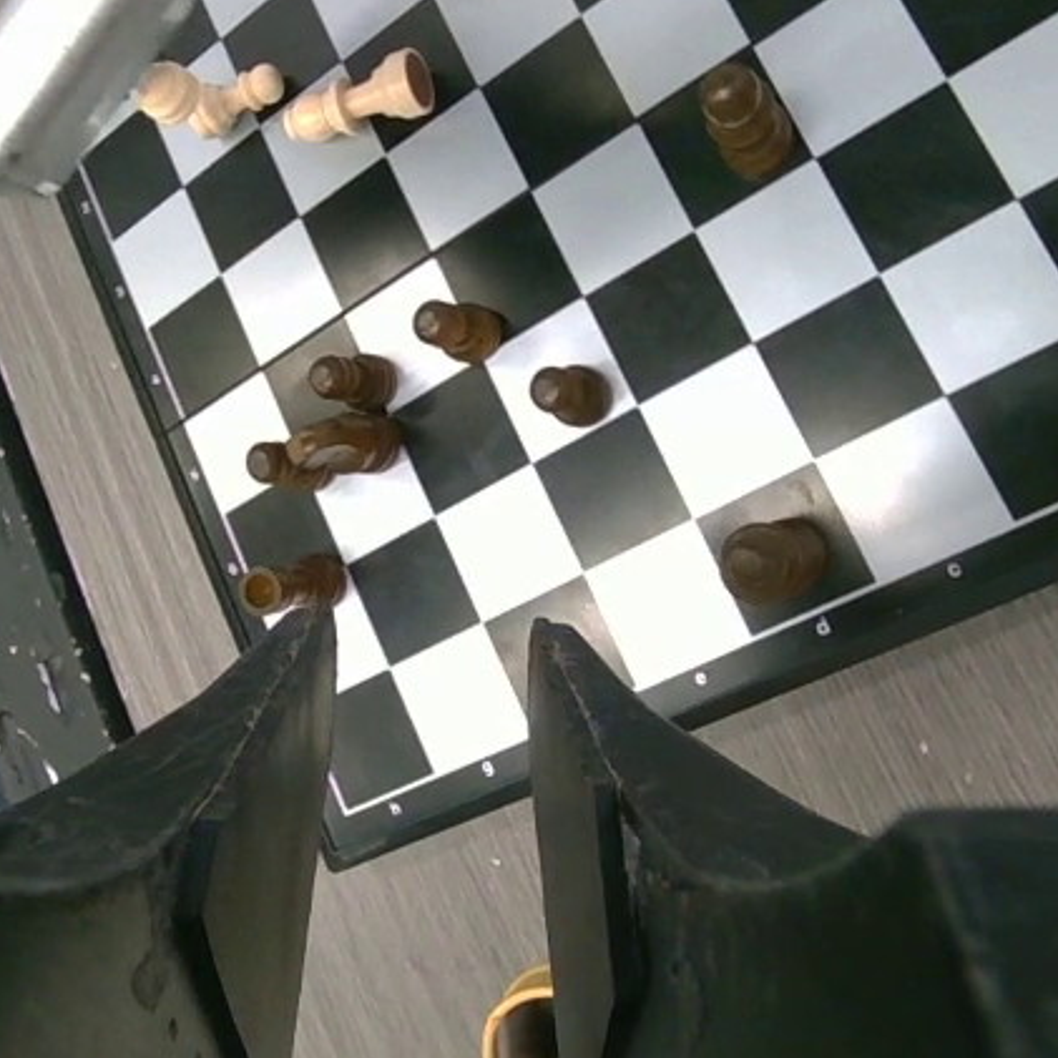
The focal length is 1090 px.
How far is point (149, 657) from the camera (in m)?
0.362
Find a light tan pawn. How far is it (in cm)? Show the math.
Position in the image: (332, 111)
Endpoints: (284, 125), (430, 76)
Apparent size = sqrt((430 - 284)^2 + (125 - 76)^2) = 154 px
Physical size: about 4.3 cm
Distance from the camera = focal length * physical size / apparent size = 1090 * 4.3 / 154 = 30.4 cm
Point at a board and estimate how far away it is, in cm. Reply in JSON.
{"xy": [903, 375], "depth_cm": 24.7}
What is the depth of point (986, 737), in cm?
25.6
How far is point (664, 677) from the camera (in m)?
0.272
